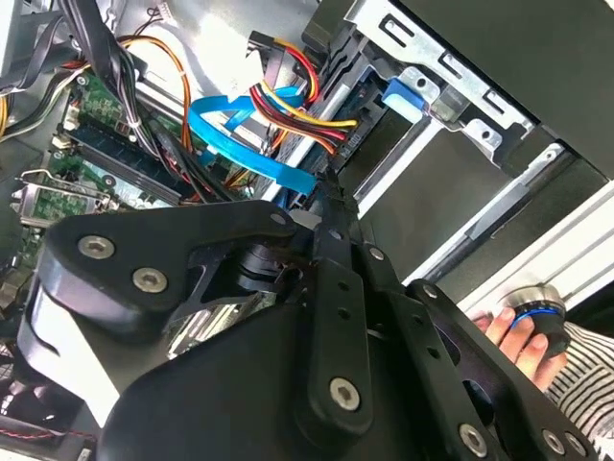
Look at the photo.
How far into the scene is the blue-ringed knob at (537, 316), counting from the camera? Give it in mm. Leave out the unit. 390
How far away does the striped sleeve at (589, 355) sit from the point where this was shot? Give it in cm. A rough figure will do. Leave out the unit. 66
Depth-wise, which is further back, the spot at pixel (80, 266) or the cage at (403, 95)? cage at (403, 95)
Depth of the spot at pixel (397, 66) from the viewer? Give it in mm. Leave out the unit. 145
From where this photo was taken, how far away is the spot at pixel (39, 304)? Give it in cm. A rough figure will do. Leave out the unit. 7
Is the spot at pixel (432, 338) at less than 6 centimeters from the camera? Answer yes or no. no
